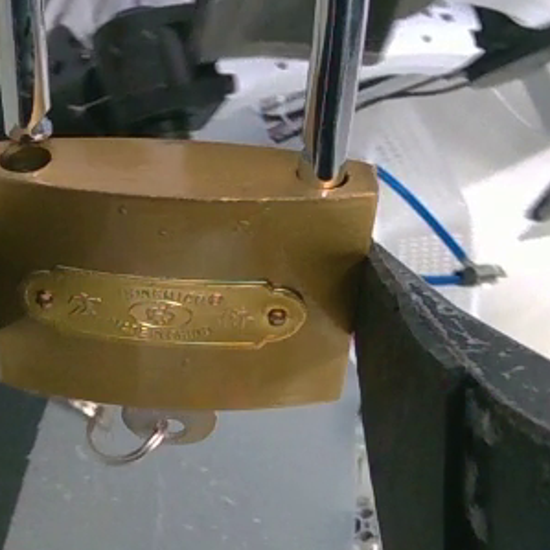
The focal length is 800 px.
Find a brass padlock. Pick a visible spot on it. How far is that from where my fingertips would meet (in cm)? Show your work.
Where the fingertips would meet: pixel (180, 256), depth: about 14.9 cm
Brass padlock: pixel (173, 249), depth: about 12.5 cm
Forward = object depth - fingertip depth = 12.5 - 14.9 = -2.4 cm
Right of the fingertips: about 0.0 cm
Down from the fingertips: about -0.4 cm
Total distance = sqrt(forward^2 + right^2 + down^2) = sqrt((-2.4)^2 + 0.0^2 + (-0.4)^2) = 2.4 cm
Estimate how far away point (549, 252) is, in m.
1.357
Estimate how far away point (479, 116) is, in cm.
107.9
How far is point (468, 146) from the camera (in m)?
1.115
